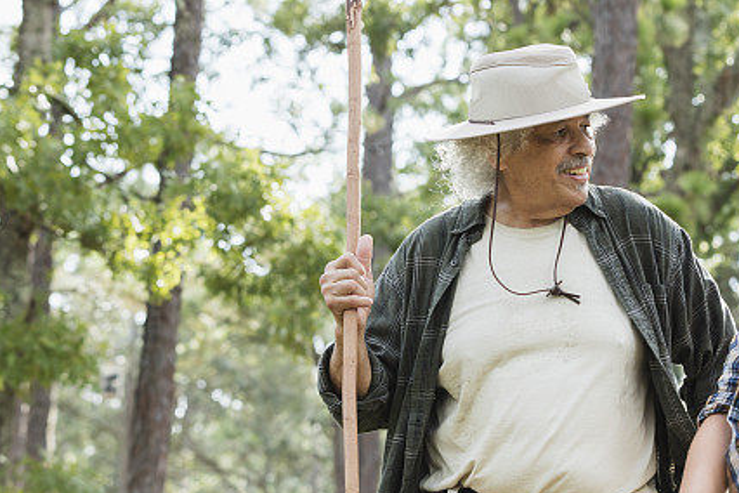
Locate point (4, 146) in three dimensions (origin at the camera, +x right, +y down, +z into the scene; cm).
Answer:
(-206, -57, 887)

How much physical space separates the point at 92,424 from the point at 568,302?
101ft

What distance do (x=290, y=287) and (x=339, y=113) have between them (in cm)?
864

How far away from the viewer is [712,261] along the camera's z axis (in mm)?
14229

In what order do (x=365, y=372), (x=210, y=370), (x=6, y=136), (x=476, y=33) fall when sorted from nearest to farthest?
1. (x=365, y=372)
2. (x=6, y=136)
3. (x=476, y=33)
4. (x=210, y=370)

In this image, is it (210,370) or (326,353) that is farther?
(210,370)

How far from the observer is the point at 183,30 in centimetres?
1078

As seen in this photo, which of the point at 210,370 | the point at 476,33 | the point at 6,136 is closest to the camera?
the point at 6,136

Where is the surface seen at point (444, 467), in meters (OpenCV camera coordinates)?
(0.18, 0.51, 3.62)

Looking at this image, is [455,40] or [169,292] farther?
[455,40]

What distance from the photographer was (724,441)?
10.7 feet

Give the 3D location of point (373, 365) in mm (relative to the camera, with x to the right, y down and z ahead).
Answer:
(11, 280, 3679)

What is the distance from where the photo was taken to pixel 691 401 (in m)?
3.73

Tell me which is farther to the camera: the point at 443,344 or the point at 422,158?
the point at 422,158

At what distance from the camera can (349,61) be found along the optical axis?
3533 mm

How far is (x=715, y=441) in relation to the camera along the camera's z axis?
10.7ft

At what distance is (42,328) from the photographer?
9.35 metres

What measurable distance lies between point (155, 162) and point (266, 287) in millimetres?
1145

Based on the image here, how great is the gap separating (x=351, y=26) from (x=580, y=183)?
25.8 inches

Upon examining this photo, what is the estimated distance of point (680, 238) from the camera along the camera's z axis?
12.4ft

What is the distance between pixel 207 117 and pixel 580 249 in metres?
6.19

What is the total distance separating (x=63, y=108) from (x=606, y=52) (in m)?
3.60

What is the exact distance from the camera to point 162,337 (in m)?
11.0
